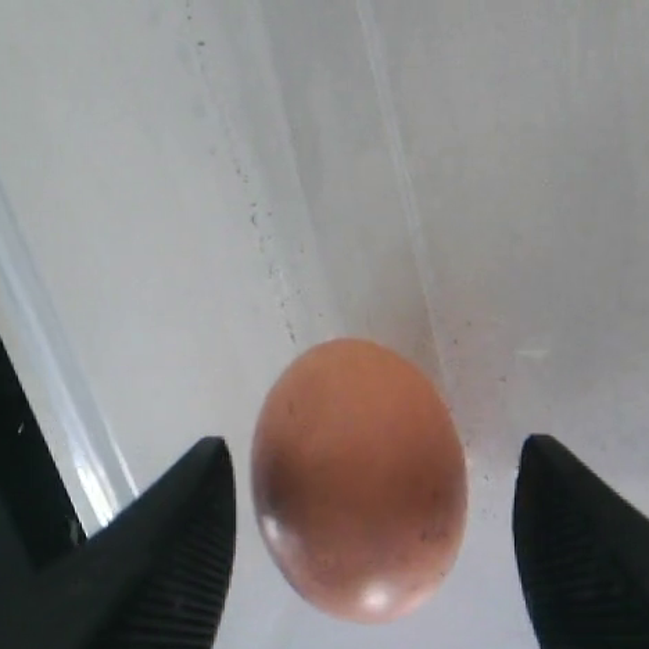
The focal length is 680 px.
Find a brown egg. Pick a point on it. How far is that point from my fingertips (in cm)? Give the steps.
Where the fingertips would meet: at (370, 486), depth ~ 12.0 cm
Brown egg: at (362, 495), depth ~ 11.5 cm
Forward = object depth - fingertip depth = 11.5 - 12.0 = -0.5 cm
Right of the fingertips ~ -0.1 cm
Down from the fingertips ~ 0.0 cm
Distance = sqrt(forward**2 + right**2 + down**2) = sqrt((-0.5)**2 + (-0.1)**2 + 0.0**2) = 0.5 cm
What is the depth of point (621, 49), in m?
0.111
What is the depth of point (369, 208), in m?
0.139
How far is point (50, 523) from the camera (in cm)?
23.3
